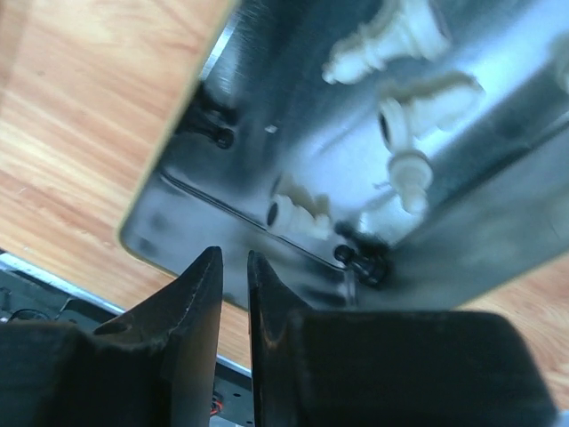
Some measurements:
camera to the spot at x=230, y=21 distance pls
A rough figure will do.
Around 0.13 metres.

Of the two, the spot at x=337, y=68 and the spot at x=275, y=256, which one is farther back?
That's the spot at x=275, y=256.

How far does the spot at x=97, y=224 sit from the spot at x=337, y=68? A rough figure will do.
Just about 0.15 metres.

